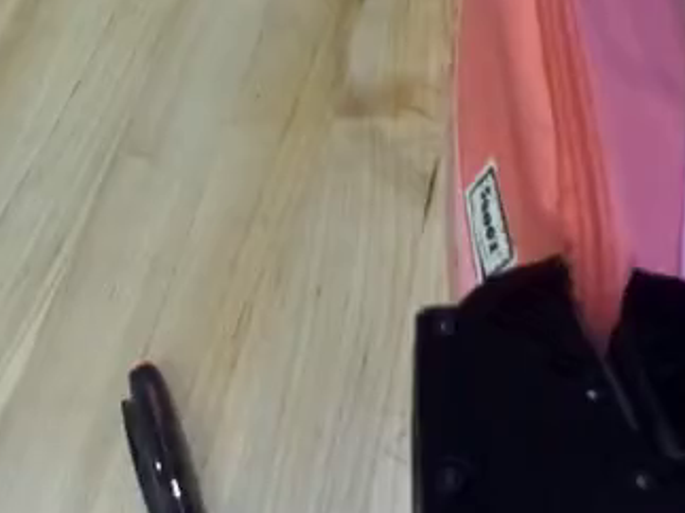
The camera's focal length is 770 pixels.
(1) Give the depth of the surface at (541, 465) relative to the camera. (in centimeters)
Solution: 10.6
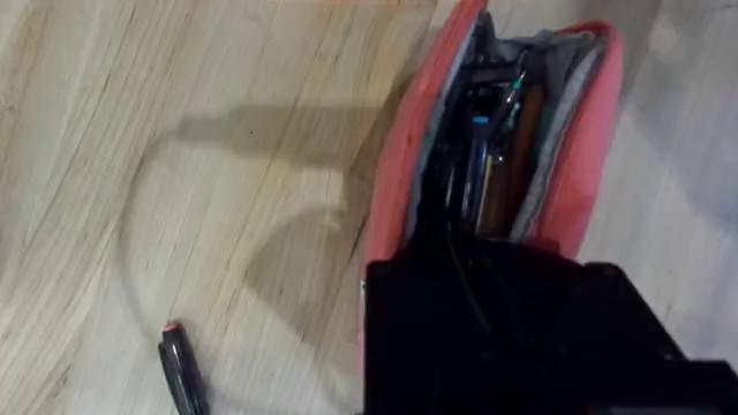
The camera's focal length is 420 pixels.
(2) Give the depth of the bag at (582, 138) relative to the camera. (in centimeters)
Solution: 20.5
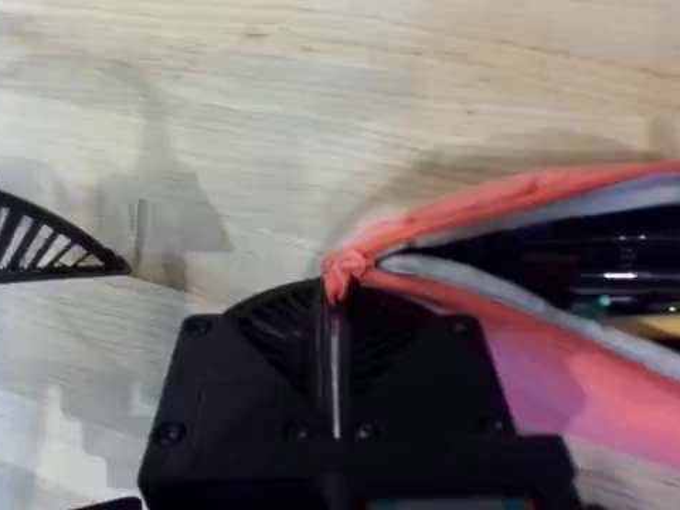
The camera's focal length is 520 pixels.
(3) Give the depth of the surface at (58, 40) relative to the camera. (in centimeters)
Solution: 30.0
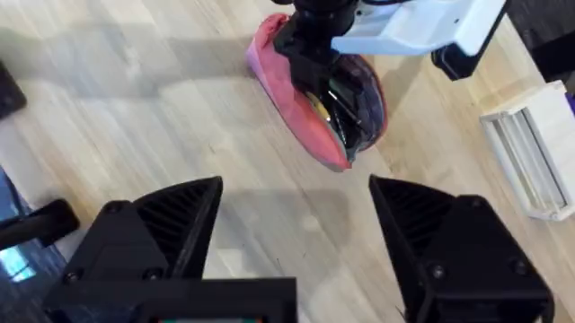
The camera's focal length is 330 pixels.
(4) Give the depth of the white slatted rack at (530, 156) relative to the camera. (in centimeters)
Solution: 50.8
